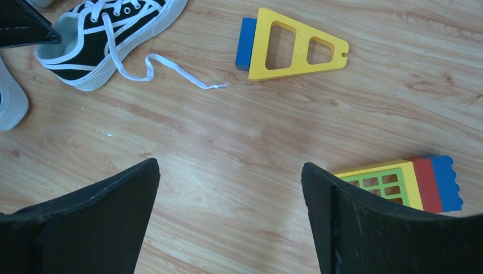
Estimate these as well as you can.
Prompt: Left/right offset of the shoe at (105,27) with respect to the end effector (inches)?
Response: 6.9 inches to the left

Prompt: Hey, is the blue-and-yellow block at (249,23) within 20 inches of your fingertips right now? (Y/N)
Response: Y

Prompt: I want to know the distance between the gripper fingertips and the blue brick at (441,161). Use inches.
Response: 10.9 inches

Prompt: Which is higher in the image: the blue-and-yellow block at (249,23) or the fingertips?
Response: the blue-and-yellow block at (249,23)

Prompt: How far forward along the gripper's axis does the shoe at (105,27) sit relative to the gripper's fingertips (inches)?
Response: 9.3 inches

